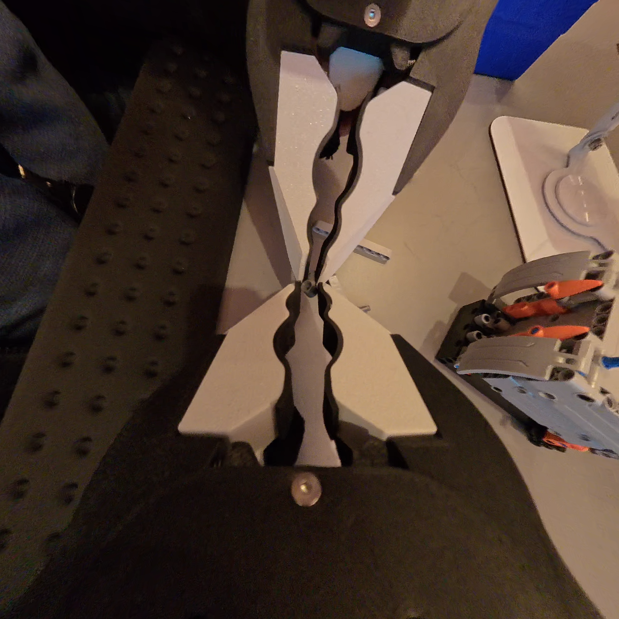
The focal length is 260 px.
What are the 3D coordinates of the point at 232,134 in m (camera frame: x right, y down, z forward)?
(-0.063, -0.142, 0.211)

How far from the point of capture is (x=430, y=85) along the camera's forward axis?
0.11m

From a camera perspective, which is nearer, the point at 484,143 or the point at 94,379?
the point at 94,379

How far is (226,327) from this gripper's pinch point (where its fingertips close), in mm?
77

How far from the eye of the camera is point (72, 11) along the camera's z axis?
8.21 inches

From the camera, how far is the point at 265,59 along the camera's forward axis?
0.10m

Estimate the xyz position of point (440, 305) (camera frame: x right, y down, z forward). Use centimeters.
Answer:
(11.5, -0.4, 22.7)

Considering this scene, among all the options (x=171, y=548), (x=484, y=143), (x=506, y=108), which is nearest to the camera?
(x=171, y=548)

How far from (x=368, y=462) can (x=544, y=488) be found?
0.804 feet

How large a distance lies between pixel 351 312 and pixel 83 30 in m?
0.34

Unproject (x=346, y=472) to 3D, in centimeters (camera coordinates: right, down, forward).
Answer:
(0.7, 3.3, 5.2)

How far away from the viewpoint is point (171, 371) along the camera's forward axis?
15.7cm

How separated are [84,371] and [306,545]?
0.545ft

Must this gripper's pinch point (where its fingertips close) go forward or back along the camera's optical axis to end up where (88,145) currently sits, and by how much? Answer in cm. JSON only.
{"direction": "forward", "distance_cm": 4.8}

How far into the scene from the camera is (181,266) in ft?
0.57

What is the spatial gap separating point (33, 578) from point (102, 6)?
376mm

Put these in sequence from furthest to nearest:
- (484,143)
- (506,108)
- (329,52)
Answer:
1. (506,108)
2. (484,143)
3. (329,52)

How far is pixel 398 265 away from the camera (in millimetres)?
230

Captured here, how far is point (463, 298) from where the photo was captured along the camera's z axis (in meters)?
0.23

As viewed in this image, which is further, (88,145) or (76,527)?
(88,145)

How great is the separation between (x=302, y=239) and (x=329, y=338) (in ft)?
0.19

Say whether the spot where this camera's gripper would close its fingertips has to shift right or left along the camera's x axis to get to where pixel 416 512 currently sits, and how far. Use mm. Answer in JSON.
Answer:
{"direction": "right", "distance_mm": 19}

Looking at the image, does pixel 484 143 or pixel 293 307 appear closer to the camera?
pixel 293 307

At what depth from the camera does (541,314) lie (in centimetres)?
17.0

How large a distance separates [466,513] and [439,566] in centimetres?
1.0

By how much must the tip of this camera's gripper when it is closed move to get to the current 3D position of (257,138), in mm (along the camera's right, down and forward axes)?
(-48, -141, 85)

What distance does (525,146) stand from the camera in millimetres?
296
